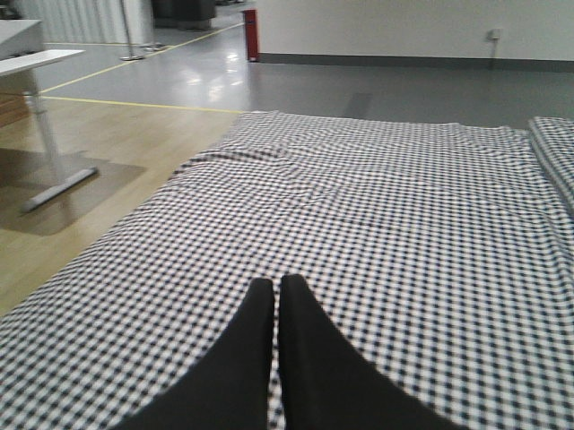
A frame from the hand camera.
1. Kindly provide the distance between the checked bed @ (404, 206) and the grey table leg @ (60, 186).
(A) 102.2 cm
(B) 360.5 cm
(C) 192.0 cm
(C) 192.0 cm
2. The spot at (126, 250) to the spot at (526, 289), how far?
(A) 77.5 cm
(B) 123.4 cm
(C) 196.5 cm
(A) 77.5 cm
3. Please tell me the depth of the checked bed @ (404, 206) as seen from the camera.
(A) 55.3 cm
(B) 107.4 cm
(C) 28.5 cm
(B) 107.4 cm
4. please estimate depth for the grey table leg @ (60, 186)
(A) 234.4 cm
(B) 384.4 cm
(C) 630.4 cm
(A) 234.4 cm
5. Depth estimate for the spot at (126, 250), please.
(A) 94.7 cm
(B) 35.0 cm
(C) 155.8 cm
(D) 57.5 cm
(A) 94.7 cm
